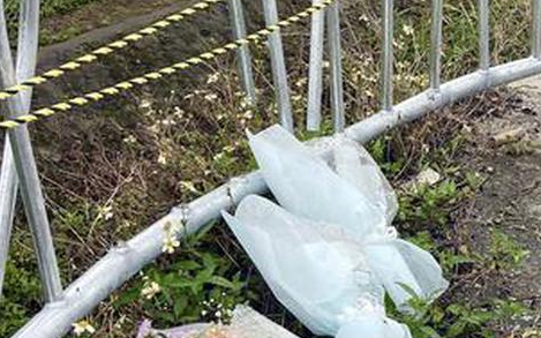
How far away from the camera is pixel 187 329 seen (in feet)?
8.18

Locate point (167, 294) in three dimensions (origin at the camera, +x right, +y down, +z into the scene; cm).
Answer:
(-25, 30, 263)

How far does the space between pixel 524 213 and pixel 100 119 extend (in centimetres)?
129

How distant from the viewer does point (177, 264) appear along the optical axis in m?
2.74

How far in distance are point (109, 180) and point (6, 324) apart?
0.68 metres

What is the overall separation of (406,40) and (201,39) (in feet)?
2.92

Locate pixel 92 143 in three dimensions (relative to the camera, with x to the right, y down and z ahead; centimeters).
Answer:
(-53, -8, 328)

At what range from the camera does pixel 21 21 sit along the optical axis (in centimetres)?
225

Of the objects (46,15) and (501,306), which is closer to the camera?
(501,306)

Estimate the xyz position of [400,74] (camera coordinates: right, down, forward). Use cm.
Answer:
(45, -33, 383)

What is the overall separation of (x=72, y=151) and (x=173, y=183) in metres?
0.34

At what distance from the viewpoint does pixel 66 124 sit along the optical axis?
326cm

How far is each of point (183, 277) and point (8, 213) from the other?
588 mm

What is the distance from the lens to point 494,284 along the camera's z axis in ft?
9.31

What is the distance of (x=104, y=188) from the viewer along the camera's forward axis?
10.2ft

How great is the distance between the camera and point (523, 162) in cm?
357

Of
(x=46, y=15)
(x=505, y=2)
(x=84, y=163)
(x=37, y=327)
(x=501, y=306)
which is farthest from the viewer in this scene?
(x=505, y=2)

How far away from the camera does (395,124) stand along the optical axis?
11.1 feet

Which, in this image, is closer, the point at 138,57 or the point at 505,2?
the point at 138,57

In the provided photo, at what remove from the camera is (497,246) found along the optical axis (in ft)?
9.60

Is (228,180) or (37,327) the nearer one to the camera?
(37,327)

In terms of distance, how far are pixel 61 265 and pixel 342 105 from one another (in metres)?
0.94

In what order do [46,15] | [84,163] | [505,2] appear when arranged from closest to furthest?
[84,163]
[46,15]
[505,2]
